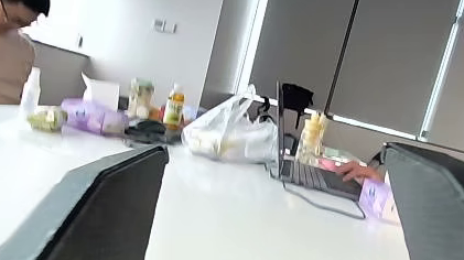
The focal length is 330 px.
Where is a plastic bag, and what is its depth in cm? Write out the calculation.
Pixel: (223, 134)
Edge pixels: (214, 108), (245, 161)
Size in pixels = √((245 - 214)² + (161 - 108)²) = 61 px
Physical size ≈ 16.4 cm
Depth = focal length × physical size / size in pixels = 330 × 16.4 / 61 = 88.7 cm
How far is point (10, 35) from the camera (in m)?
1.40
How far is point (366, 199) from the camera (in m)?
0.73
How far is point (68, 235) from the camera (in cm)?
5.9
